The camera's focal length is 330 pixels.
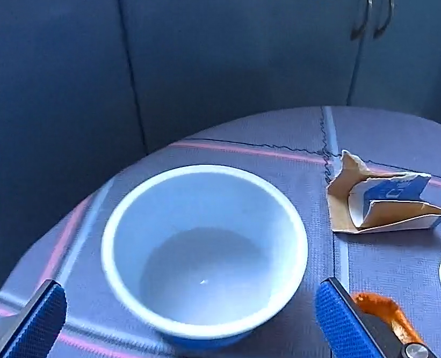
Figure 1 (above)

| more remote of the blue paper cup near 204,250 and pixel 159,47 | pixel 159,47 |
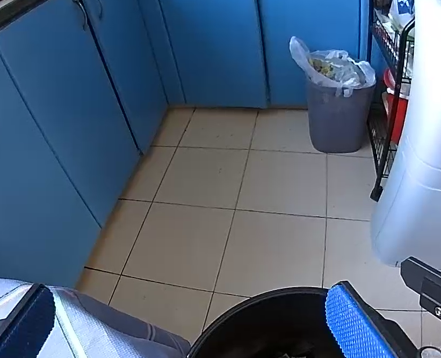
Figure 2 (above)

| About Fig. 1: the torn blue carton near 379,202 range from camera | 18.6 centimeters |
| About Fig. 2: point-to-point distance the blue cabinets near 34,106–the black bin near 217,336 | 69.3 centimeters |
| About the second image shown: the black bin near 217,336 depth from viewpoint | 30.4 centimeters |
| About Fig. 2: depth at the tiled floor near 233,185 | 115.2 centimeters |
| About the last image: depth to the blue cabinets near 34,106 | 70.7 centimeters |
